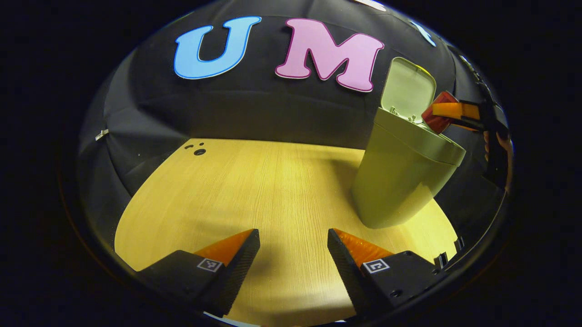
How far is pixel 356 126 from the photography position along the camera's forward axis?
511 mm

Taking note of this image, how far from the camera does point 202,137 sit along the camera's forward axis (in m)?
0.588

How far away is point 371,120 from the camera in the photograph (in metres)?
0.477

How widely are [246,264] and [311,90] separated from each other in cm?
52.8

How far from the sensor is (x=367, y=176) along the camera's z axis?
32.6 centimetres

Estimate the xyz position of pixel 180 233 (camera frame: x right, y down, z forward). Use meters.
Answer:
(-0.252, 0.169, 0.230)

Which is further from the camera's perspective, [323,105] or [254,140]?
[254,140]

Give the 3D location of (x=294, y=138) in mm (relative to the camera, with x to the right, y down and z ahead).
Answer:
(17, -141, 589)

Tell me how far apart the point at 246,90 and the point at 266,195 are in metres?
0.406

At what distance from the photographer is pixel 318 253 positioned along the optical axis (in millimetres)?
247

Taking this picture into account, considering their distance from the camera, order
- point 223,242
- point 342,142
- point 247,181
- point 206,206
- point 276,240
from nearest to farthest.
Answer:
point 223,242 → point 276,240 → point 206,206 → point 247,181 → point 342,142

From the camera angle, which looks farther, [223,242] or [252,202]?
[252,202]

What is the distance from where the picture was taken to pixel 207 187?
14.66 inches

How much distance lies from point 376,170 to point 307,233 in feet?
0.732

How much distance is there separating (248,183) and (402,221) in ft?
1.528

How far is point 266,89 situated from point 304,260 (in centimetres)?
56.1

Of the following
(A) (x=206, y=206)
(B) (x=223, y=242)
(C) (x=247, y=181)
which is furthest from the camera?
(C) (x=247, y=181)

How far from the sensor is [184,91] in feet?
1.223

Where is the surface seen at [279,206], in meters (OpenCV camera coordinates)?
(-0.028, 0.112, 0.357)

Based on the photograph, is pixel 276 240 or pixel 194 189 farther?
pixel 194 189

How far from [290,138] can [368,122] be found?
33.3 cm

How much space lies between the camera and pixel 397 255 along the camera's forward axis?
0.213ft

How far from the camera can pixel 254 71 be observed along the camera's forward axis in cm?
37.6
